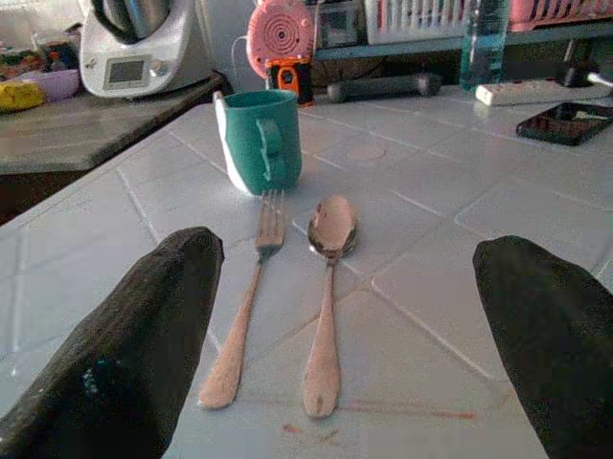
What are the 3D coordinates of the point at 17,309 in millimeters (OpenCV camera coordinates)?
(-202, 59, 273)

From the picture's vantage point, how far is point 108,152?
2.037 ft

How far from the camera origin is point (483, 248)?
0.099 meters

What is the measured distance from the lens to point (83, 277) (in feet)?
0.980

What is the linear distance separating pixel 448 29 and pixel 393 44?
0.101 m

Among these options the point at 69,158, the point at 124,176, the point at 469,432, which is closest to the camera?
the point at 469,432

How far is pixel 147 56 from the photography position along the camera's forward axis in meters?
0.898

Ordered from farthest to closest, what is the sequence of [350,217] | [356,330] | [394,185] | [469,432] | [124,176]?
[124,176] > [394,185] > [350,217] > [356,330] > [469,432]

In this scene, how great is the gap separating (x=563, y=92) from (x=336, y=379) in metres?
0.600

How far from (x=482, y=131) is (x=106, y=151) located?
556 mm

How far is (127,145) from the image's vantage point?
0.671m

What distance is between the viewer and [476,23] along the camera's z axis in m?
0.651

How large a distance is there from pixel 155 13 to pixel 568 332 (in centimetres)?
105.2

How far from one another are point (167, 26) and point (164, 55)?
7.6 centimetres

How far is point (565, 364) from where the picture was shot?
67mm

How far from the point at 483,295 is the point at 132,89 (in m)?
0.968

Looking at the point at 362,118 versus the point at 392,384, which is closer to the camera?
the point at 392,384

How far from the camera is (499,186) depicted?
0.366 metres

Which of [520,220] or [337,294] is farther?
[520,220]

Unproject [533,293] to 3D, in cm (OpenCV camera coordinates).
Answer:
(4.5, 1.3, 7.6)

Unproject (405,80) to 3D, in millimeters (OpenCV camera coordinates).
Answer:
(174, -253, 681)

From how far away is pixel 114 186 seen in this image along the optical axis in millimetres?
458

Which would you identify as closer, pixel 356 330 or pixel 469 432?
pixel 469 432
